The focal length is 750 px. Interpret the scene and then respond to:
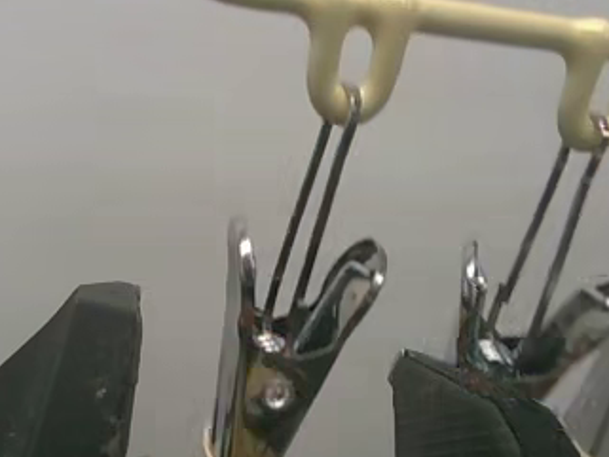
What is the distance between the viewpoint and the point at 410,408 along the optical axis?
104mm

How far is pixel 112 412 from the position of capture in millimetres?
68

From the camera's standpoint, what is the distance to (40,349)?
80 millimetres

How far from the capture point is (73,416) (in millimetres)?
66

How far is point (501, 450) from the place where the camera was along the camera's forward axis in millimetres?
79
